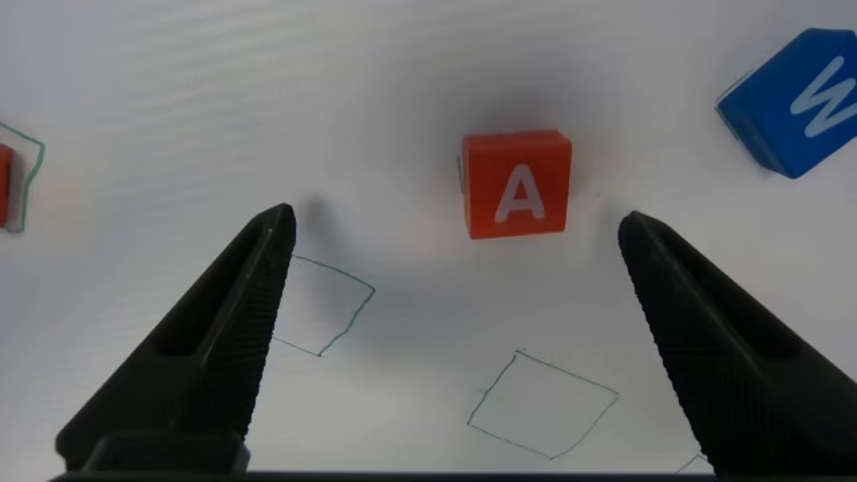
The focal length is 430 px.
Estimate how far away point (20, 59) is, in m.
0.116
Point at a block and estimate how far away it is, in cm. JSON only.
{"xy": [517, 186], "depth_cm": 12.1}
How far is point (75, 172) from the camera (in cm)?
13.1
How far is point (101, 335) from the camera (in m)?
0.160
